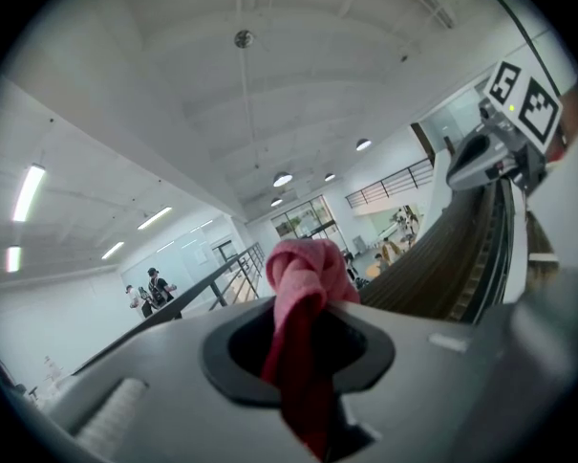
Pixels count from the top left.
Given the point at 184,128 and the point at 320,123, return the one farther from the camera.
a) the point at 320,123
b) the point at 184,128
=> a) the point at 320,123
Out of the point at 166,191 and the point at 273,160, which one is the farther away?
a) the point at 166,191
b) the point at 273,160
=> b) the point at 273,160
Where along the depth axis is the point at 345,137, counting from the camera?
a) 511 cm
b) 1531 cm
c) 295 cm
d) 885 cm
=> a) 511 cm
Tell me how far into the scene the point at 330,103 sits, measured from the camera.
a) 510 cm
b) 834 cm
c) 1364 cm
d) 312 cm
=> d) 312 cm
Find the distance between the point at 375,143 and the camera.
a) 881 cm
b) 222 cm
c) 443 cm
=> c) 443 cm
Judging from the image, how far is the point at 375,143 from the point at 273,160?
a) 282 cm
b) 399 cm
=> b) 399 cm
